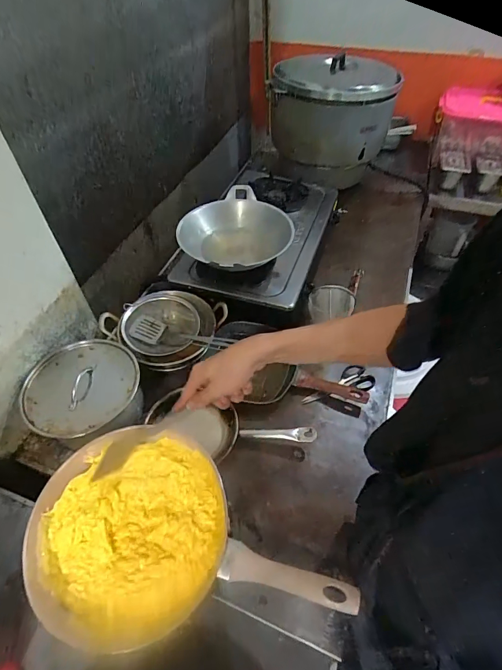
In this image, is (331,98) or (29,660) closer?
(29,660)

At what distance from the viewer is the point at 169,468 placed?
2.132 ft

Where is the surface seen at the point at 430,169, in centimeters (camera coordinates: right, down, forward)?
(72.3, -66.5, 149.8)

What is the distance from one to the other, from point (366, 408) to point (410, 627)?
505 millimetres

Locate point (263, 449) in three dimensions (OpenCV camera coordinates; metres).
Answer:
(0.028, 0.256, 0.827)

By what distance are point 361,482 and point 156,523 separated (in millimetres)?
435

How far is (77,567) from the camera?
1.846 feet

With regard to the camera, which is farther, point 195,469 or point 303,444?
point 303,444

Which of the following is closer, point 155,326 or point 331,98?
point 155,326

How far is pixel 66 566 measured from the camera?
564mm

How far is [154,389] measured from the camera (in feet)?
2.975

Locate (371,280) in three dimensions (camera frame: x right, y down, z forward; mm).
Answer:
(413, -185, 1272)

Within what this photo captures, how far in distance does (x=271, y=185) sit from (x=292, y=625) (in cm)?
127.9

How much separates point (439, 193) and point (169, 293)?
45.84 inches

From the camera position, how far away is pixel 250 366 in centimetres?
48.2

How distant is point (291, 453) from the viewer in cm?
83.0

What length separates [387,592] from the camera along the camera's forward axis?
1.525ft

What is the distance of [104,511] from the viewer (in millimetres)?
609

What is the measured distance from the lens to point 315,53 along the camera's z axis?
1357 millimetres

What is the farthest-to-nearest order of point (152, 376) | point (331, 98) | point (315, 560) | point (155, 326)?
point (331, 98) > point (155, 326) > point (152, 376) > point (315, 560)

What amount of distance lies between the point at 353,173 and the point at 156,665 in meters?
1.538

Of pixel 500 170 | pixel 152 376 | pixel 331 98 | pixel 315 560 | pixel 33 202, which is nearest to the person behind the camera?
pixel 315 560

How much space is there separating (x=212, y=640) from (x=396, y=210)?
4.668 feet
